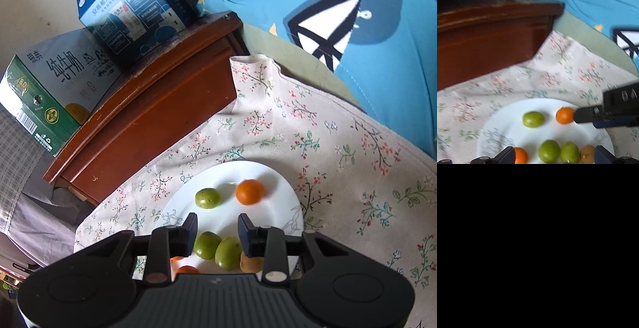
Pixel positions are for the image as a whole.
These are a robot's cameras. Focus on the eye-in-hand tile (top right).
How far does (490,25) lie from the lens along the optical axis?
33.0 centimetres

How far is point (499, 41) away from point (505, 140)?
0.677ft

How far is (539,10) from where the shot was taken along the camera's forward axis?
0.367m

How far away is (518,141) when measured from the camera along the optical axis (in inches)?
10.30

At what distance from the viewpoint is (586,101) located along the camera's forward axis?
0.361 meters

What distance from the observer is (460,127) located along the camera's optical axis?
275 mm

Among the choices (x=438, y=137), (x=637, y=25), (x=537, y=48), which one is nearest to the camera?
(x=438, y=137)

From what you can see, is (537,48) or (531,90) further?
(537,48)

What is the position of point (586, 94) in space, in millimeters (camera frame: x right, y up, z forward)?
(106, -27, 376)

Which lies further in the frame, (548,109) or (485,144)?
(548,109)

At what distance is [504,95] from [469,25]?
0.494 feet

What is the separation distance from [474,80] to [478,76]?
0.041 feet

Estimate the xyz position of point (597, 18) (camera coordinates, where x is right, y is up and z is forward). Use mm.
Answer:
(118, 135, 335)

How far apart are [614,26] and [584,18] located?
0.076 metres

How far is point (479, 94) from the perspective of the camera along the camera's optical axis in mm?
343

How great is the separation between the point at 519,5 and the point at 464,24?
114mm

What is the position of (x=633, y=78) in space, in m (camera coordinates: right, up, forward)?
(0.177, 0.012, 0.297)

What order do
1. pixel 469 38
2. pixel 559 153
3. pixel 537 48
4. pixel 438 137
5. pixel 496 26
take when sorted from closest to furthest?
1. pixel 559 153
2. pixel 438 137
3. pixel 469 38
4. pixel 496 26
5. pixel 537 48

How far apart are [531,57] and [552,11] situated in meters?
0.129

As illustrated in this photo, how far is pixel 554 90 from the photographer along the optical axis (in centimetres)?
38.2

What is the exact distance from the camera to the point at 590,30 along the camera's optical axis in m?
0.361

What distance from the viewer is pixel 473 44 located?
32.9cm

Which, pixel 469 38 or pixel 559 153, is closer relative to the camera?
pixel 559 153
